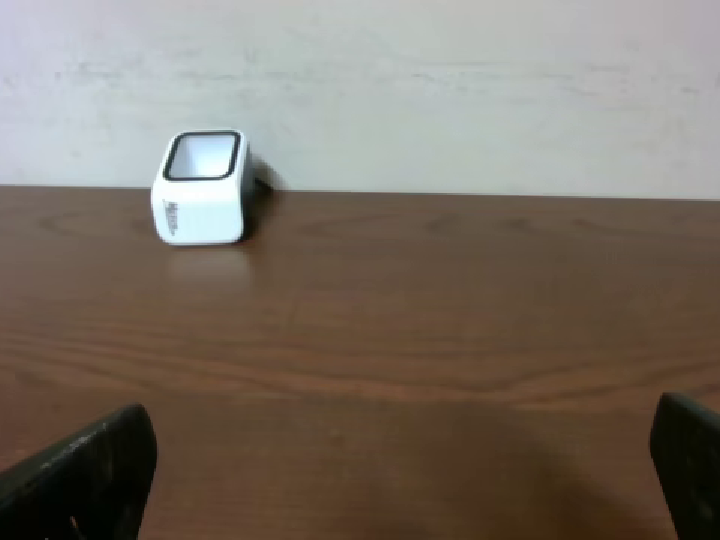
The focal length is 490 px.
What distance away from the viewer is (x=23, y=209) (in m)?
0.62

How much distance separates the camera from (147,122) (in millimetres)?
600

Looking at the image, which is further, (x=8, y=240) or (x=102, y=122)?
(x=102, y=122)

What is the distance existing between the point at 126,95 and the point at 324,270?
0.34 metres

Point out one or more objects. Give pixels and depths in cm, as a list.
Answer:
- counter [399, 324]: 38.2 cm

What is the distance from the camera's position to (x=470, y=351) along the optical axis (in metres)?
0.35

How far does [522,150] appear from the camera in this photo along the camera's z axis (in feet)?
1.81

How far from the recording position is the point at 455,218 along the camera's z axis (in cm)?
53.5

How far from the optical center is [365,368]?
1.124 feet

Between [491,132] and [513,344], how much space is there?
0.29 metres

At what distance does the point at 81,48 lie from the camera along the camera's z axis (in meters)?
0.56

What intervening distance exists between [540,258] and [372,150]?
23.9cm

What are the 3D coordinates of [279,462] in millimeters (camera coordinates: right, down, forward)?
(-45, 110, 281)

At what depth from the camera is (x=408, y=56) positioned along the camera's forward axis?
1.688 ft

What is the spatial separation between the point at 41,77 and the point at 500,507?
65.9 cm

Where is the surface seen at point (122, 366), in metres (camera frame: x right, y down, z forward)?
(-0.169, 0.069, 0.360)

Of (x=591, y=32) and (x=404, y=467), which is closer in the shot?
(x=404, y=467)

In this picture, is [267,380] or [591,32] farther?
[591,32]
